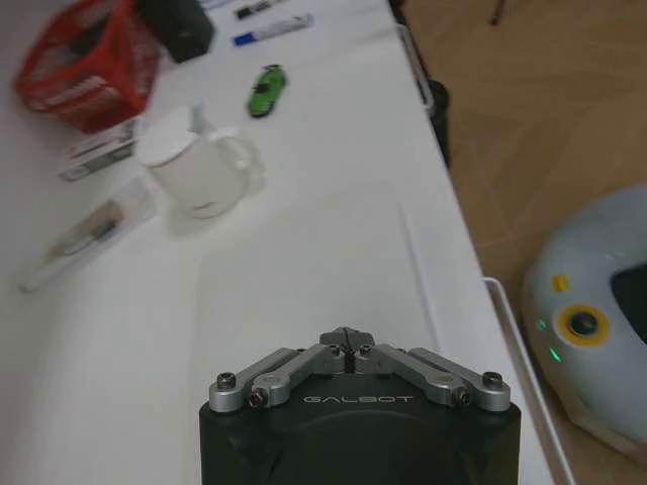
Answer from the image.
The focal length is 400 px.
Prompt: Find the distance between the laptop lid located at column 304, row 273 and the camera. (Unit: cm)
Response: 37.2 centimeters

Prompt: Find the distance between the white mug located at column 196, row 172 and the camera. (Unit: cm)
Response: 41.0 centimeters

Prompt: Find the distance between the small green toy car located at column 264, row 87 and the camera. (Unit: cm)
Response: 53.9 centimeters

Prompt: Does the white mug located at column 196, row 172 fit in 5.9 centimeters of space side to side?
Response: No

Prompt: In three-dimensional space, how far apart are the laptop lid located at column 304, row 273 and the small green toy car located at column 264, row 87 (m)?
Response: 0.301 meters

